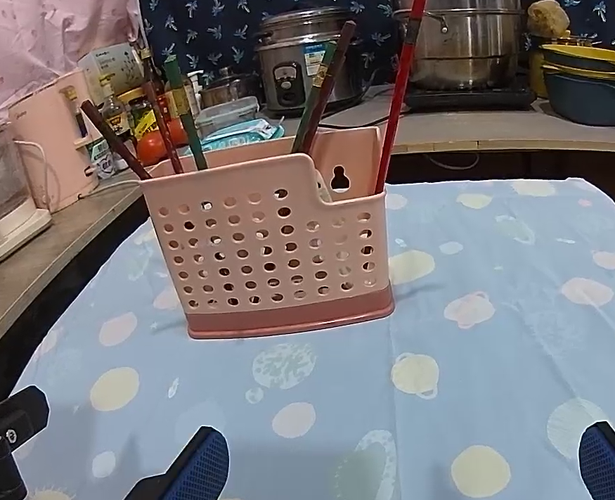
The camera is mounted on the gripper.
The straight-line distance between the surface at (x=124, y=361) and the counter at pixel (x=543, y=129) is 74.2 cm.
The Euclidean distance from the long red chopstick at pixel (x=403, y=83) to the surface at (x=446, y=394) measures 21.3 cm.
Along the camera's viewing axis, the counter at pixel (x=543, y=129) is 68.7 cm out.
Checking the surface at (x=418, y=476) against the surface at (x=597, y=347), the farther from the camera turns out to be the surface at (x=597, y=347).
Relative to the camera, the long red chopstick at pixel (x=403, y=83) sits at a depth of 27.7 cm.
